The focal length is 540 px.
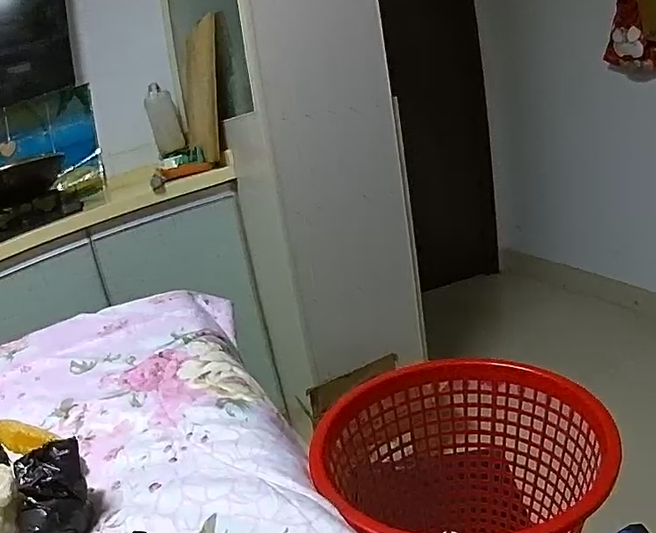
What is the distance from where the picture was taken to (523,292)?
226.8 cm

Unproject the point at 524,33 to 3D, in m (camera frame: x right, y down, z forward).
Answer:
(0.789, -1.039, 2.084)

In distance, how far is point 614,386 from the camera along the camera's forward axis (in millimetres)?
1450

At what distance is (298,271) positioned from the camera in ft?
3.904

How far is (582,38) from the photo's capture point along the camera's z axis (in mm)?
1835

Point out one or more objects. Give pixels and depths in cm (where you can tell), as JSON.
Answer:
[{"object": "white pillar", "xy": [323, 161], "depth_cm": 116.3}, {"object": "red mesh basket", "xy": [463, 476]}]

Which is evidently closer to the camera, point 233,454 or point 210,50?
point 233,454

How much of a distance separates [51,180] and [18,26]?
553 mm

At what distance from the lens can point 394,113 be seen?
1.212 metres

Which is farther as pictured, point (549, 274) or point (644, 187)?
point (549, 274)

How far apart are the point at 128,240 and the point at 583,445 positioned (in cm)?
115.4

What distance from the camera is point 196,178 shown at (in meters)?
1.307

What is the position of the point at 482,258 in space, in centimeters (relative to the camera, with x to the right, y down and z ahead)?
(73.8, -5.0, 256.0)

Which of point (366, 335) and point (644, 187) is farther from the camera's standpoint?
point (644, 187)

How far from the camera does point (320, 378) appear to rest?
1268 millimetres

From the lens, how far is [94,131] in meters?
1.669

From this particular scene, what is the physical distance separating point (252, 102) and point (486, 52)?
5.192 ft

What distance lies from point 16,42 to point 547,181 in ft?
6.926
